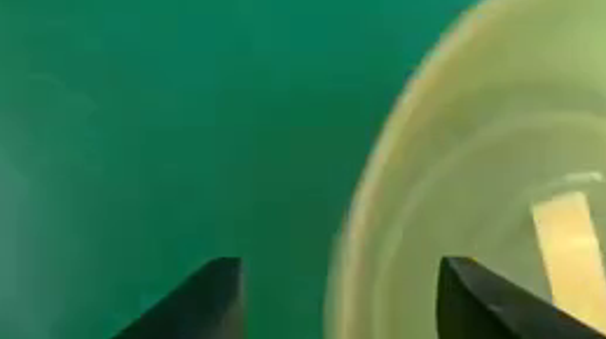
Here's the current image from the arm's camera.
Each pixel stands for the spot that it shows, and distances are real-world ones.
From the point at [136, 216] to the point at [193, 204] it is 1.1 centimeters.
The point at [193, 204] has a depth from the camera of 14.5 centimeters.
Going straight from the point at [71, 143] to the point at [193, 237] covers 2.9 centimeters.
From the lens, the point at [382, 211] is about 15.2 centimeters away.
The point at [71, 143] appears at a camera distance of 14.2 centimeters.
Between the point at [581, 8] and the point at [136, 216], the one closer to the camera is the point at [136, 216].
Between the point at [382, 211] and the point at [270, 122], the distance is 2.8 centimeters.
